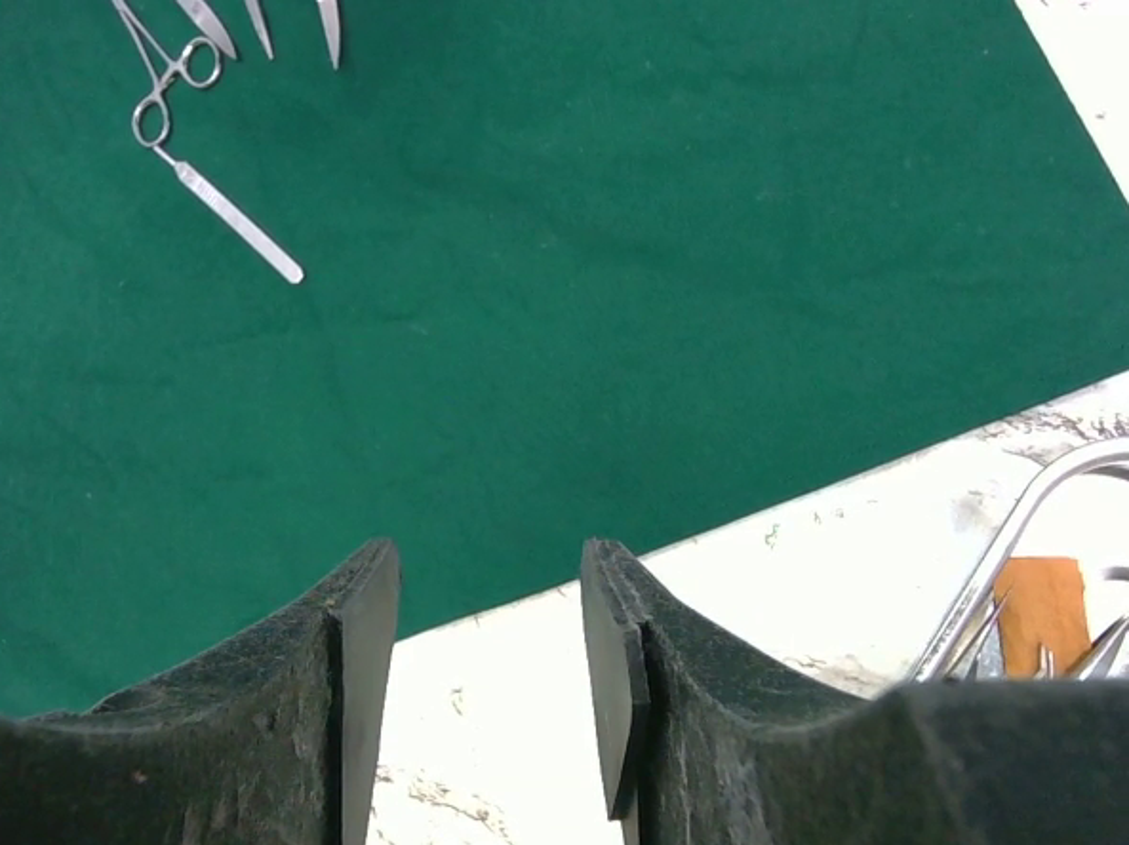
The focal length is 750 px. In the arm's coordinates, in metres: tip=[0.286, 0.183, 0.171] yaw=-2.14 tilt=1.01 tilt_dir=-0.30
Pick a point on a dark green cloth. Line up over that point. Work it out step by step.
Dark green cloth: pixel (661, 267)
Where the gripper would land: (656, 534)
Offset right in the image ≈ 0.005 m
Offset up in the image ≈ 0.103 m
Image right, in the arm's axes = (cos(yaw), sin(yaw)) = (cos(-2.14), sin(-2.14)) = (-0.539, -0.842)
Image up, in the arm's axes = (-sin(yaw), cos(yaw)) = (0.842, -0.539)
Move = offset right × image right + offset up × image up = 0.005 × (-0.539, -0.842) + 0.103 × (0.842, -0.539) = (0.084, -0.060) m
Goal = tip + move = (0.286, 0.183) + (0.084, -0.060) = (0.370, 0.123) m
Distance to move = √(0.084² + (-0.060)²) = 0.103 m
Lined up to begin with (within 0.02 m)? 0.103 ≥ 0.02, so no
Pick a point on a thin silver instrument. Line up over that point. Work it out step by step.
Thin silver instrument: pixel (183, 170)
Where the gripper would land: (656, 534)
Offset right in the image ≈ -0.241 m
Offset up in the image ≈ 0.188 m
Image right, in the arm's axes = (cos(yaw), sin(yaw)) = (cos(-2.14), sin(-2.14)) = (-0.539, -0.842)
Image up, in the arm's axes = (-sin(yaw), cos(yaw)) = (0.842, -0.539)
Move = offset right × image right + offset up × image up = -0.241 × (-0.539, -0.842) + 0.188 × (0.842, -0.539) = (0.288, 0.102) m
Goal = tip + move = (0.286, 0.183) + (0.288, 0.102) = (0.574, 0.285) m
Distance to move = √(0.288² + 0.102²) = 0.306 m
Lined up to begin with (within 0.02 m)? 0.306 ≥ 0.02, so no
